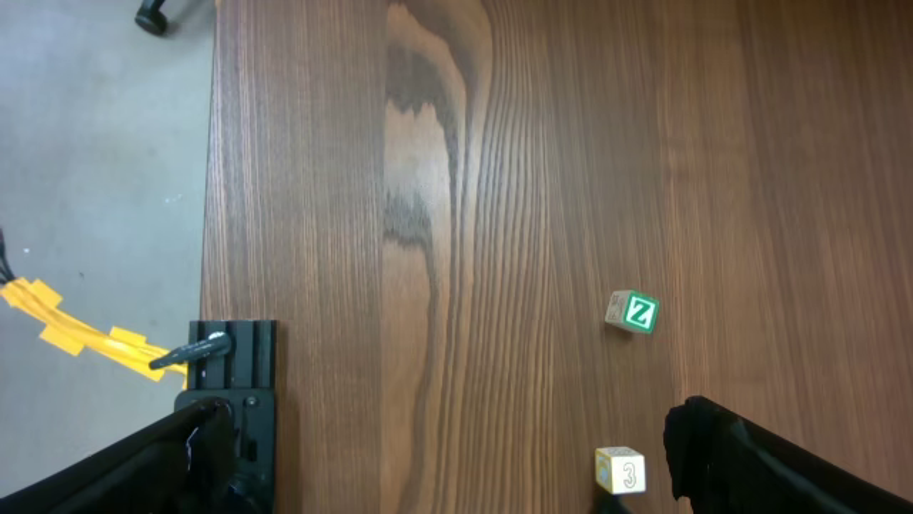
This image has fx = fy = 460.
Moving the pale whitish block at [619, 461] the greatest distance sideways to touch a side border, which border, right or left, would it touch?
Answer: Left
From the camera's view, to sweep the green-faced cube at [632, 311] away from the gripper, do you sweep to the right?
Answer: Yes
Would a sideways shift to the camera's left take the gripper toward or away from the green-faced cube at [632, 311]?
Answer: Away from
